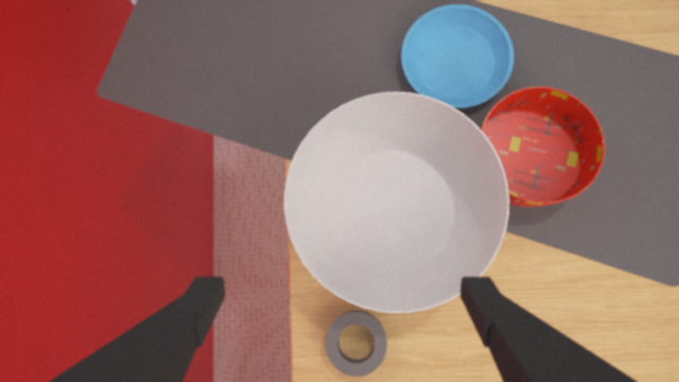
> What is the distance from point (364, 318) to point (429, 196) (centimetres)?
12.3 centimetres
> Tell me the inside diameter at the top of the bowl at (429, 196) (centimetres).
16.6 centimetres
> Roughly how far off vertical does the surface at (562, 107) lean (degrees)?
4°
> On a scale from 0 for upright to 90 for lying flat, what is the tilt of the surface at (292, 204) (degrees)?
6°
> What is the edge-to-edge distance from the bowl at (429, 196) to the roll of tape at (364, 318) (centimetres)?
2.3 centimetres
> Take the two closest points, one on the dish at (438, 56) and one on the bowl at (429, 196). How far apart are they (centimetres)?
3.5 centimetres
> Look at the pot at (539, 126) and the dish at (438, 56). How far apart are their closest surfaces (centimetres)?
1.2 centimetres
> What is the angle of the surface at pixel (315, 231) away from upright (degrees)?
31°
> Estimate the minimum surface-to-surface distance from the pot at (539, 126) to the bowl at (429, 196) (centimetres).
0.4 centimetres
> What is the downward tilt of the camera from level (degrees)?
79°
